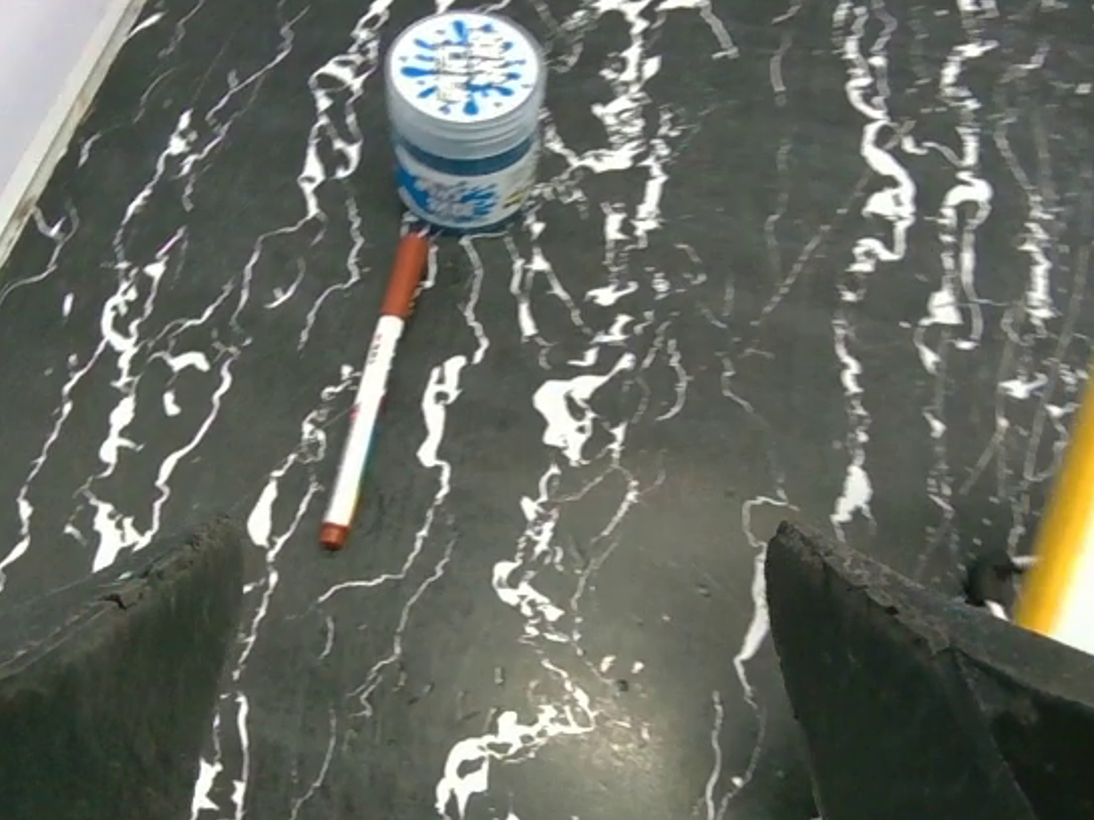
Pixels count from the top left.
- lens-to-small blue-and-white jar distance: 34.9 cm.
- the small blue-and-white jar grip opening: 6.0 cm.
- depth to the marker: 38.5 cm.
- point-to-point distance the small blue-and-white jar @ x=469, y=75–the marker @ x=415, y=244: 7.5 cm.
